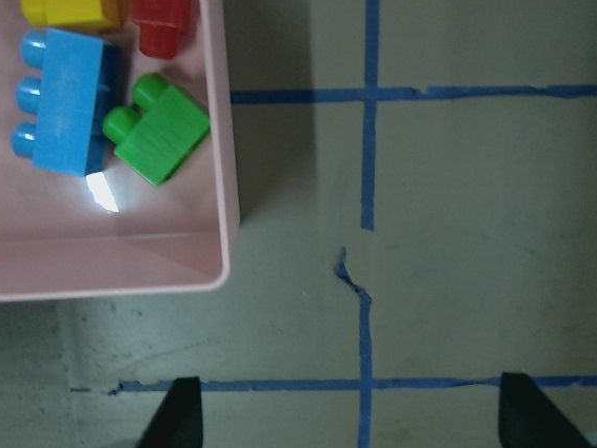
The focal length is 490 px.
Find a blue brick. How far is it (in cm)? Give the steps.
Position in the image: (70, 101)
Endpoints: (57, 171), (72, 33)
Size in pixels = √((72 − 57)² + (171 − 33)²) = 139 px
True size ≈ 9.3 cm
Distance = focal length × true size / size in pixels = 490 × 9.3 / 139 = 32.8 cm
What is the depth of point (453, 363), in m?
0.406
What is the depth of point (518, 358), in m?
0.404
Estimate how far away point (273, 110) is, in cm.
36.1
